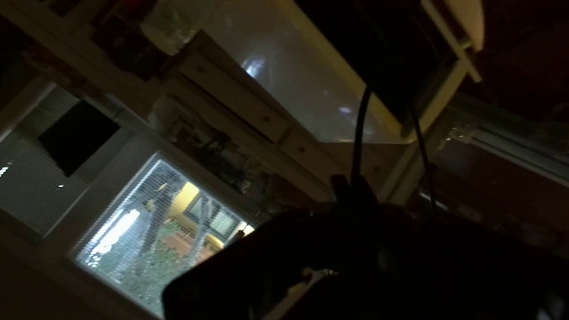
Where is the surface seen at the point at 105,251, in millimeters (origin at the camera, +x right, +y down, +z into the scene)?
(-1269, 631, 2276)

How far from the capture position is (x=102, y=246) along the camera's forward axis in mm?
2271

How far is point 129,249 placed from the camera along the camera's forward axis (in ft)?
7.61

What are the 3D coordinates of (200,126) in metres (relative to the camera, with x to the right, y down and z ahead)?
(-0.551, -0.220, 2.079)

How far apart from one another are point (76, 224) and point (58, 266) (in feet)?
0.98

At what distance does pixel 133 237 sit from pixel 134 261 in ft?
0.58

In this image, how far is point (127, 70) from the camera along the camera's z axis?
175.9 centimetres

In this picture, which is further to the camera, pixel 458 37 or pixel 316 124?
pixel 316 124

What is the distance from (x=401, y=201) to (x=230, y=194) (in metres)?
2.03

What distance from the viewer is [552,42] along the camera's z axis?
1.348ft

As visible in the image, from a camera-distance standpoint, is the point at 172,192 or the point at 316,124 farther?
the point at 172,192

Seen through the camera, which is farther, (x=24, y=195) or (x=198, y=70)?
(x=24, y=195)

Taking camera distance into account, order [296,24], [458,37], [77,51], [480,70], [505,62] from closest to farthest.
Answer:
[458,37] < [296,24] < [505,62] < [480,70] < [77,51]

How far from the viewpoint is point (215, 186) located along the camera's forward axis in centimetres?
240.0

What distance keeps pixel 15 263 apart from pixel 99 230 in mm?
520

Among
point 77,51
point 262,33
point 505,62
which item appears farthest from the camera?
point 77,51

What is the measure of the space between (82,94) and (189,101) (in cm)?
72.8

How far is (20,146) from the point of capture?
2118 millimetres

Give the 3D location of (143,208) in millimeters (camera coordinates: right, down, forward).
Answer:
(-1025, 335, 2328)

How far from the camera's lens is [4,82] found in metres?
2.03

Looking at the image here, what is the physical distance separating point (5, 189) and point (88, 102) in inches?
30.50

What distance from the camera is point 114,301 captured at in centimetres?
224.9

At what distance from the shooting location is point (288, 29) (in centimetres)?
36.6
